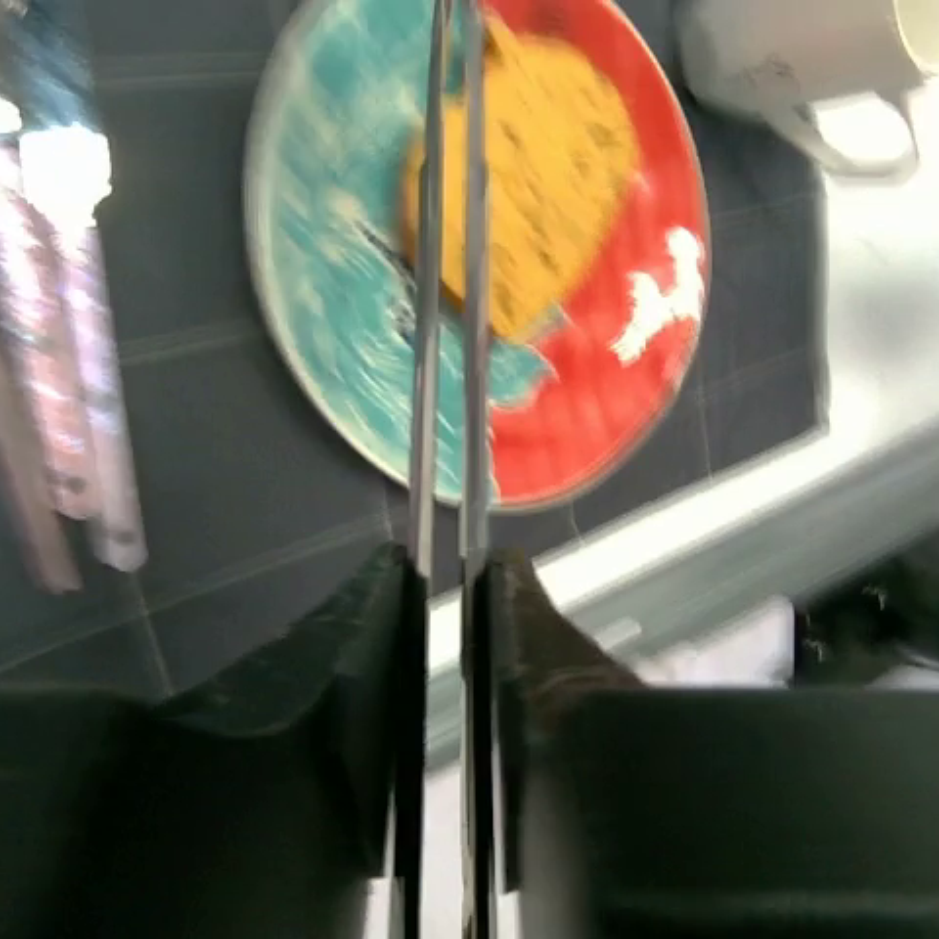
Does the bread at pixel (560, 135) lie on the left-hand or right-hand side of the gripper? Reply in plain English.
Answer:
With respect to the fingers, the bread at pixel (560, 135) is located on the right.
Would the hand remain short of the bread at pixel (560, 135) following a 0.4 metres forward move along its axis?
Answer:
no
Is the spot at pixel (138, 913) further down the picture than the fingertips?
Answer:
Yes.
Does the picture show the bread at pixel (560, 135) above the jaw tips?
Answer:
Yes.
